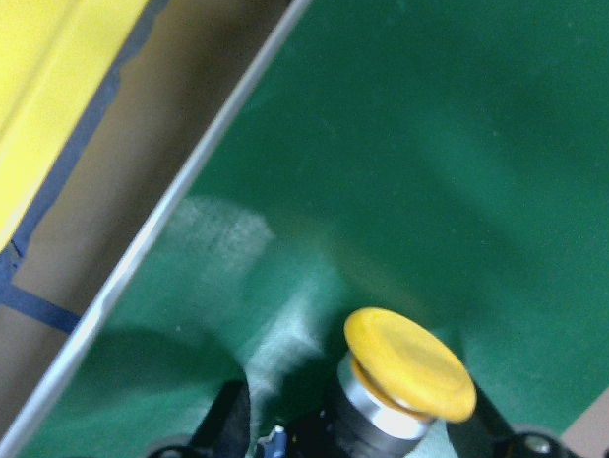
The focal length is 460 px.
Operator: does the surface at column 83, row 225 exceed 3.1 in in distance from the camera
Yes or no?
Robot: Yes
Operator: which one closer to camera, the surface at column 440, row 408 or the surface at column 73, row 34?
Robot: surface at column 440, row 408
Operator: Taking depth into account, what's the distance between the surface at column 599, row 66 and the surface at column 316, row 324 in inches?
Robot: 4.3
Operator: What's the z-distance of the surface at column 599, row 66 from the camera in inches?
Robot: 4.9
Operator: Looking at this photo, what's the depth of the surface at column 316, row 324 in inches?
Robot: 5.4
Operator: If I'm looking through this camera, how far away is the surface at column 440, row 77 in inches?
Robot: 4.8
Operator: Given 2.6 in, is the surface at column 134, row 310 nearer the camera than that? Yes or no?
Robot: No
